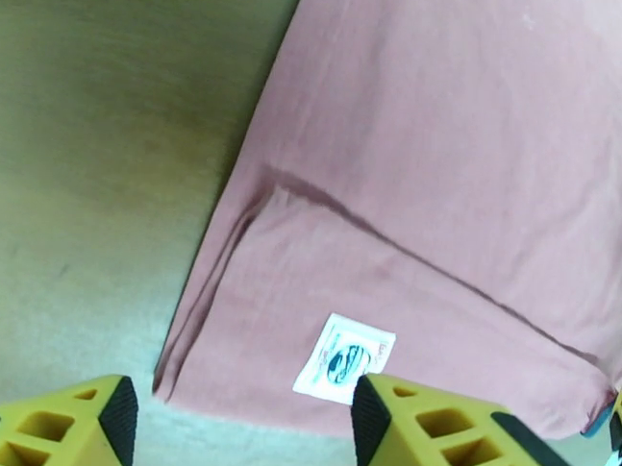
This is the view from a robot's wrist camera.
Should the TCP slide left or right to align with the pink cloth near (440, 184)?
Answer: I'd say right.
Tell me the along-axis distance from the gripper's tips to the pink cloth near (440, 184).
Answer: Around 10.0 centimetres forward.
